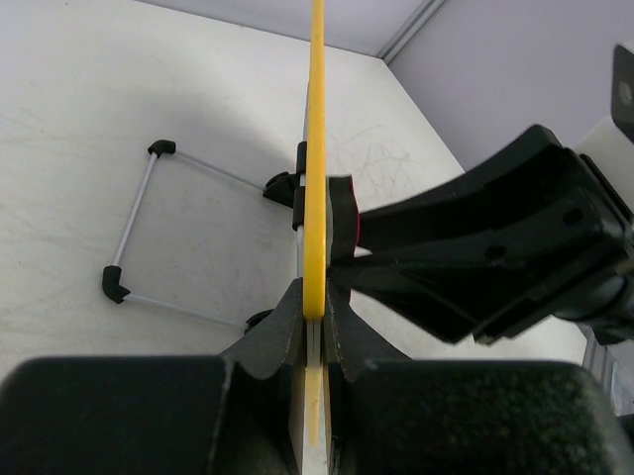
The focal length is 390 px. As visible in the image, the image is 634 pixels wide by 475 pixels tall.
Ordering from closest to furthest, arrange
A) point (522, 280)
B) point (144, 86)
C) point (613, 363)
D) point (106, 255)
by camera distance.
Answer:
point (522, 280) < point (106, 255) < point (144, 86) < point (613, 363)

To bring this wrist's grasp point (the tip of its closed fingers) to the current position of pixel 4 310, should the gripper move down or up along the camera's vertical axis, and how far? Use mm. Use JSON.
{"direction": "down", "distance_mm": 20}

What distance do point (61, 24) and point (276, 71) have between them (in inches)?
10.41

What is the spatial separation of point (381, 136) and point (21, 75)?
19.18 inches

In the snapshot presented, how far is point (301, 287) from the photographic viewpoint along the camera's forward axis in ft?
0.437

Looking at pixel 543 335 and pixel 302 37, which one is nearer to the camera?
pixel 543 335

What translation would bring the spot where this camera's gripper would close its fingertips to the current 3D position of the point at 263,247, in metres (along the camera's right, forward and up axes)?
(-0.050, 0.210, 0.013)

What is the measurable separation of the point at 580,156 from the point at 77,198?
31.6cm

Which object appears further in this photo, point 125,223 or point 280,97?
point 280,97

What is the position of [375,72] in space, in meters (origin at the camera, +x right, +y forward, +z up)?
(0.116, 0.800, 0.354)

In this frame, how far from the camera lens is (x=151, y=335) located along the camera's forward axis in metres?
0.257

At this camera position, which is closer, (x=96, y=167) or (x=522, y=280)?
(x=522, y=280)

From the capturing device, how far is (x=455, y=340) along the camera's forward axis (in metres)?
0.210

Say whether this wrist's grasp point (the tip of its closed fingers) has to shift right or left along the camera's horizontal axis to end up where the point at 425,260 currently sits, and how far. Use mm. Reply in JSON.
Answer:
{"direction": "right", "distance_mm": 52}

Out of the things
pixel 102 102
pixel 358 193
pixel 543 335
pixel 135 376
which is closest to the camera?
pixel 135 376

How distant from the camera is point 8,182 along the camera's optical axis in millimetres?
252

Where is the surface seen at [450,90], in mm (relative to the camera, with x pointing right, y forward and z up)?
(278, 821, 326)

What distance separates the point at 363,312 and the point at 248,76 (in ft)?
1.081

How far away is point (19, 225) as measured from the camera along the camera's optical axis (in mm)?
243

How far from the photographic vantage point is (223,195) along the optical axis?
36.2 cm

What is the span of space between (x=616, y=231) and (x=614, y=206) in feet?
0.059

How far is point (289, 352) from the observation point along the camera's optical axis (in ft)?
0.264

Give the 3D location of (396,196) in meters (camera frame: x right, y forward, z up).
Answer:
(0.112, 0.565, 0.069)

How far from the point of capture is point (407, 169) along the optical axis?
0.639m

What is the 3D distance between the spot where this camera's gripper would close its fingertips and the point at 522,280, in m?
0.100

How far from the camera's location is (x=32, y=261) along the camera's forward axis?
23.7 cm

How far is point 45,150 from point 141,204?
7.4 cm
